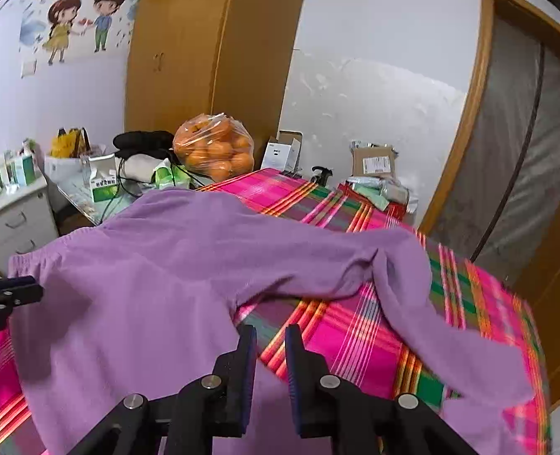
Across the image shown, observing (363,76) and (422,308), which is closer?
(422,308)

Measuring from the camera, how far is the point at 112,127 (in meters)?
1.298

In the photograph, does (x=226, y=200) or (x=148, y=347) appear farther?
(x=226, y=200)

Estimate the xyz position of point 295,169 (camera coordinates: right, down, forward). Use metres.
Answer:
(0.088, -0.336, 1.457)

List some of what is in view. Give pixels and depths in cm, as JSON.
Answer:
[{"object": "sweater", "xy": [142, 280], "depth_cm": 24.0}, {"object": "blanket", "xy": [350, 330], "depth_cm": 25.0}, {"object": "sleeve", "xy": [433, 330], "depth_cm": 24.9}]

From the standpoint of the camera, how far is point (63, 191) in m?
0.660

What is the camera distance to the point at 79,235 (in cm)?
27.8

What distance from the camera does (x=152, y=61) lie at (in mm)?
1019

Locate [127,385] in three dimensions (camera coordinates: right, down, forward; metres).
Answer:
(-0.122, 0.121, 0.147)

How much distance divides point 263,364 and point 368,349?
0.115 meters

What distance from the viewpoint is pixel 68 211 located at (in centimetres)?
102.4

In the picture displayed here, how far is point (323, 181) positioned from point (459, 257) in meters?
1.002

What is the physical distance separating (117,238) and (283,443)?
11.94 inches

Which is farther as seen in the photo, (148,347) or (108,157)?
(108,157)

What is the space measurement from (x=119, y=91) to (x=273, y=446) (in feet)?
5.929

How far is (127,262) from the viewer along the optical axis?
25.9 cm

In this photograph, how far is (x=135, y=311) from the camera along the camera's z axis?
20.7cm

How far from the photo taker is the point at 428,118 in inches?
39.43
